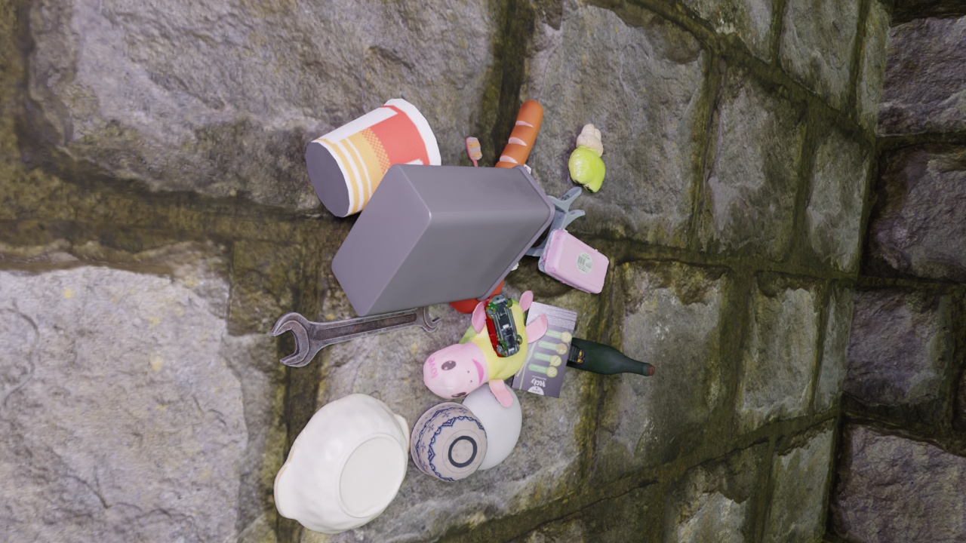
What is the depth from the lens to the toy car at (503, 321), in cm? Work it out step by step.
Edges: (499, 294), (507, 357)
Real size parallel to the image plane ≈ 9.0 cm
Size in the image = √((507 − 499)² + (357 − 294)²) = 64 px
Focal length ≈ 690 px
Depth = focal length × real size ÷ size in the image = 690 × 9.0 ÷ 64 = 97.0 cm
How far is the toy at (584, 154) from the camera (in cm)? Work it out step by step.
Edges: (598, 129), (577, 184)
Real size parallel to the image plane ≈ 10.3 cm
Size in the image = √((598 − 577)² + (184 − 129)²) = 59 px
Depth = focal length × real size ÷ size in the image = 690 × 10.3 ÷ 59 = 120.5 cm
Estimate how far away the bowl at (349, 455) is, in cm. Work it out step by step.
Edges: (378, 399), (311, 530)
Real size parallel to the image plane ≈ 19.5 cm
Size in the image = √((378 − 311)² + (530 − 399)²) = 147 px
Depth = focal length × real size ÷ size in the image = 690 × 19.5 ÷ 147 = 91.5 cm
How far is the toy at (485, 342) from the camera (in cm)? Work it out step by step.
Edges: (500, 294), (450, 400)
Real size parallel to the image plane ≈ 17.8 cm
Size in the image = √((500 − 450)² + (400 − 294)²) = 117 px
Depth = focal length × real size ÷ size in the image = 690 × 17.8 ÷ 117 = 105.0 cm
